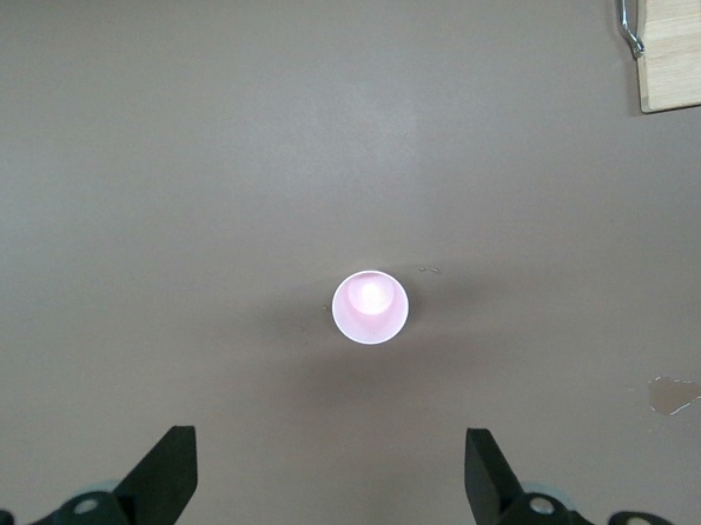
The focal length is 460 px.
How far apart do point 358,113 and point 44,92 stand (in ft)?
1.179

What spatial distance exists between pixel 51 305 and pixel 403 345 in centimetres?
43.0

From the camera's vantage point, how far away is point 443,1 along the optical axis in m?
0.496

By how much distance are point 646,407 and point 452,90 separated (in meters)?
0.449

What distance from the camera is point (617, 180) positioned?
513 mm

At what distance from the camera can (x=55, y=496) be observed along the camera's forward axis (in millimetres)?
590

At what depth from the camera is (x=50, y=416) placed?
0.577 metres

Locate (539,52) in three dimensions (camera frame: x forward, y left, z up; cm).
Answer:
(49.9, -20.9, 23.3)

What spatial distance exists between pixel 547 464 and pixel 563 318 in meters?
0.188

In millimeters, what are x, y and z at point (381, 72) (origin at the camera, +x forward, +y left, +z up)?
(508, -34, 212)

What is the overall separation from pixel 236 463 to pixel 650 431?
519 mm

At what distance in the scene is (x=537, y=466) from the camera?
1.842 feet

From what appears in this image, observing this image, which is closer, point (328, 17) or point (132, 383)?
point (328, 17)

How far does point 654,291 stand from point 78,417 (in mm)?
722

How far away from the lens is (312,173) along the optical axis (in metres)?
0.526

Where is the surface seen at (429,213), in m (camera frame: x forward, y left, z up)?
(0.527, -0.091, 0.057)

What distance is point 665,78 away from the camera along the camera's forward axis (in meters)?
0.495

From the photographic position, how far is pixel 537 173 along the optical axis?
1.693 feet

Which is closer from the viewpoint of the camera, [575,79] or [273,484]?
[575,79]

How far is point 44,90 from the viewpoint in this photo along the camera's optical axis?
20.70 inches
